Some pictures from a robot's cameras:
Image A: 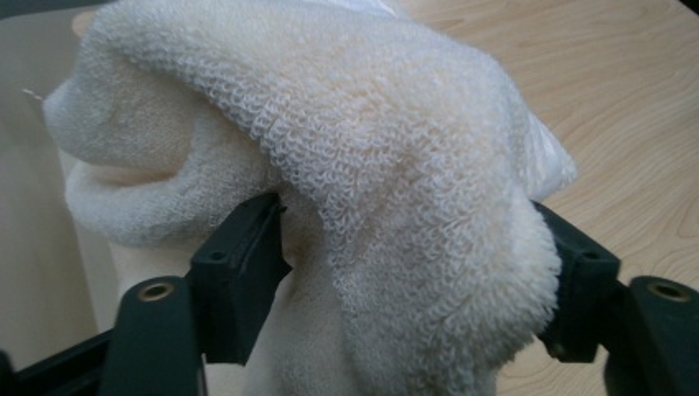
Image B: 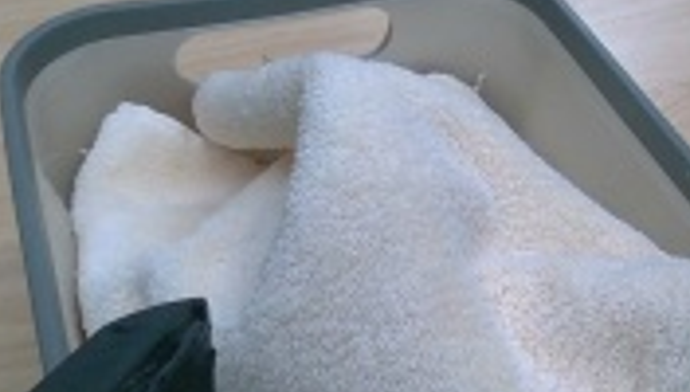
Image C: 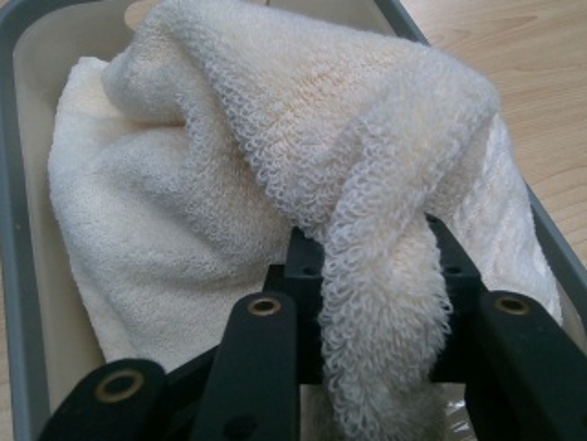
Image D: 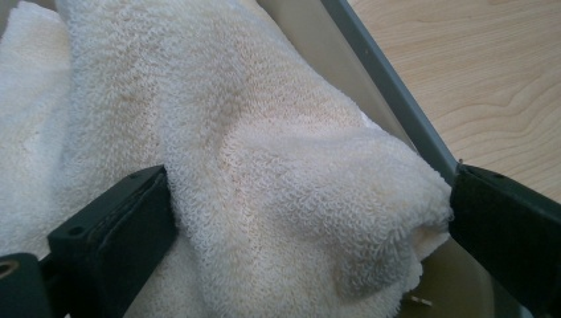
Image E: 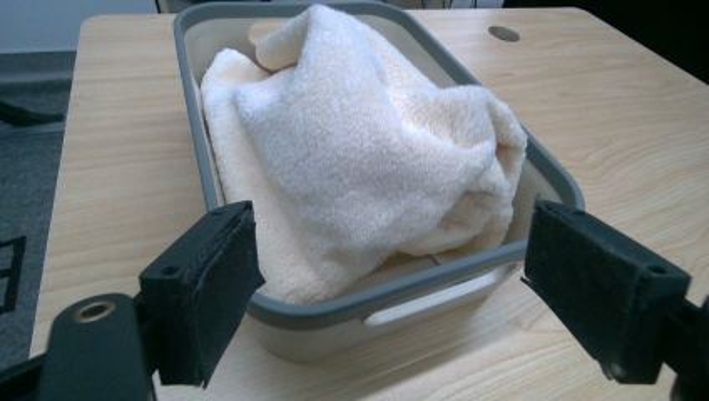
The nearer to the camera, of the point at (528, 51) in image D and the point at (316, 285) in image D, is the point at (316, 285) in image D.
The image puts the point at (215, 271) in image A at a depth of 6.8 centimetres.
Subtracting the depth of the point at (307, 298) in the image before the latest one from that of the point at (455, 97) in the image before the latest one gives 16.5 centimetres.
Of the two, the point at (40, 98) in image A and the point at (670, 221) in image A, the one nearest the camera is the point at (40, 98) in image A.
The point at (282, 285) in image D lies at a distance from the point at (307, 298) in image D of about 0.8 centimetres.
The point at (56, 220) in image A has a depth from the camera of 21.7 centimetres.
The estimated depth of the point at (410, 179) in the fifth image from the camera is 16.4 centimetres.
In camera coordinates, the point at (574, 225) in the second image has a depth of 22.1 centimetres.
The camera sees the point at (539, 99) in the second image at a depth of 33.3 centimetres.
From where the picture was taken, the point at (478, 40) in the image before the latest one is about 27.3 centimetres away.
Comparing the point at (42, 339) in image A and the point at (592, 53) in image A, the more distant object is the point at (592, 53) in image A.
